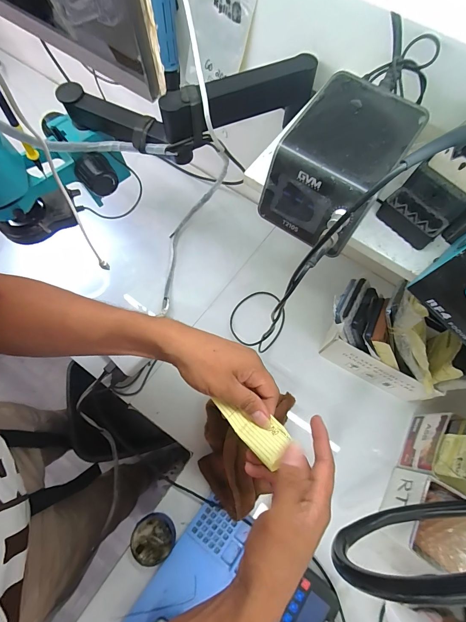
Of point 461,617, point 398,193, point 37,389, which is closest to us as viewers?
point 398,193

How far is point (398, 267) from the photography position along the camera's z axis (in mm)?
296

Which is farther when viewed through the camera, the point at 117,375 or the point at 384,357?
the point at 117,375

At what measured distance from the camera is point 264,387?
328 mm

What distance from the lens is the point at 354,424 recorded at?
50.9cm

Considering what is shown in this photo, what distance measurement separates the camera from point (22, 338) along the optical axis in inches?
12.51

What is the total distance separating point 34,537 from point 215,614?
0.349 m

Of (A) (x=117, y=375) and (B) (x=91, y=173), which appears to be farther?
(A) (x=117, y=375)

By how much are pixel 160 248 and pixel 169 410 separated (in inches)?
15.02

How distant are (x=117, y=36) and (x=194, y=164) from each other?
571mm

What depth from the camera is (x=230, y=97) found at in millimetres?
350

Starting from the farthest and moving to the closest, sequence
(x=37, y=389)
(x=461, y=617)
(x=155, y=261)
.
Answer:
(x=37, y=389) → (x=155, y=261) → (x=461, y=617)

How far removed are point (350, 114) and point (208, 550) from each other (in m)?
0.555

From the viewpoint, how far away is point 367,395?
1.698 ft

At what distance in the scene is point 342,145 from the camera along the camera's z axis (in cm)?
23.9

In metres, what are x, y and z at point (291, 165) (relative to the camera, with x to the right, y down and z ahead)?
(0.048, -0.119, 0.249)

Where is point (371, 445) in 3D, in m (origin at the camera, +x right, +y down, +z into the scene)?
(0.232, 0.226, 0.491)

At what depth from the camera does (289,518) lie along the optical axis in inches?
9.73

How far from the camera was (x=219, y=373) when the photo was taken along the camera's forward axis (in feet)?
1.022

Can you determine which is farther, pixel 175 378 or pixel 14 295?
pixel 175 378

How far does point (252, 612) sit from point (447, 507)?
0.275 metres

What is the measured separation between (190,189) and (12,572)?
0.694m

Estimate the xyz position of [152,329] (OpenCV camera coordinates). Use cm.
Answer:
(-8.7, 2.0, 32.4)
